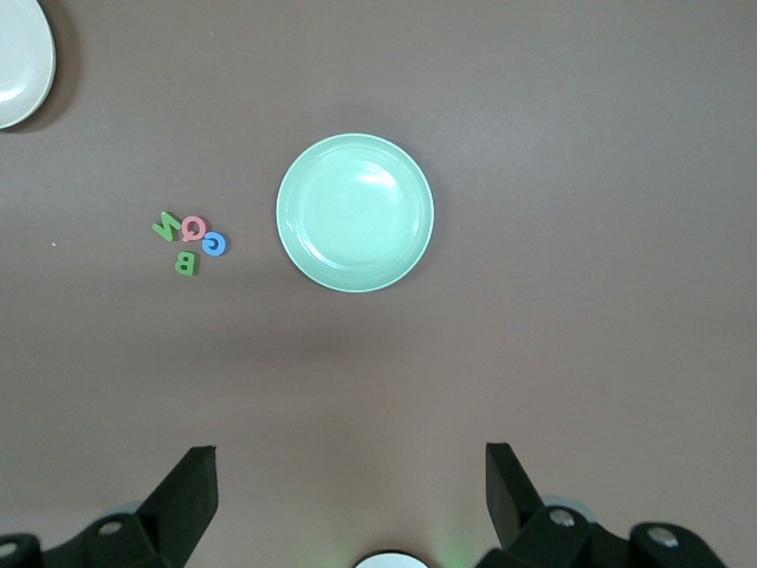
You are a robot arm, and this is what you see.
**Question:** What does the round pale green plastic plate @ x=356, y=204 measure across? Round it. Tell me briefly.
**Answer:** 20 cm

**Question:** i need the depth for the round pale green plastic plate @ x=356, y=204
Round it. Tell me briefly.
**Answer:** It's roughly 59 cm from the lens.

